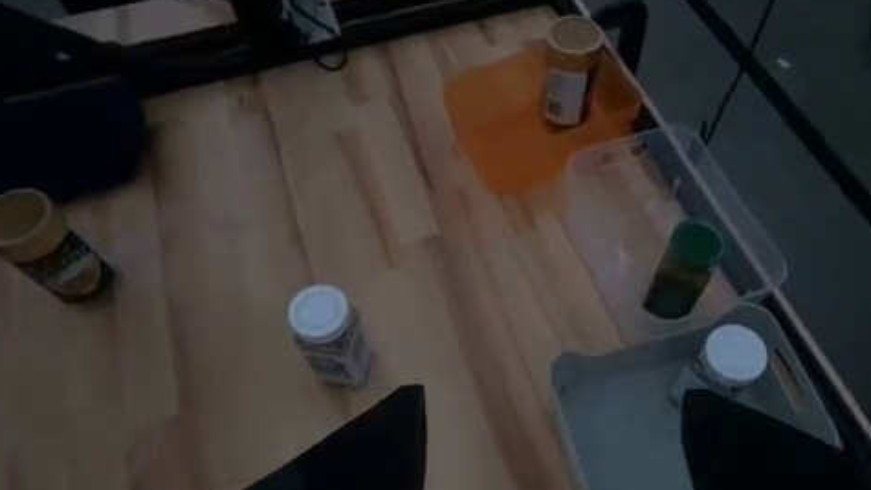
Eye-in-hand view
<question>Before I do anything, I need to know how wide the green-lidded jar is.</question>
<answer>42 mm</answer>
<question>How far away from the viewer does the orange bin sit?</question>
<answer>669 mm</answer>
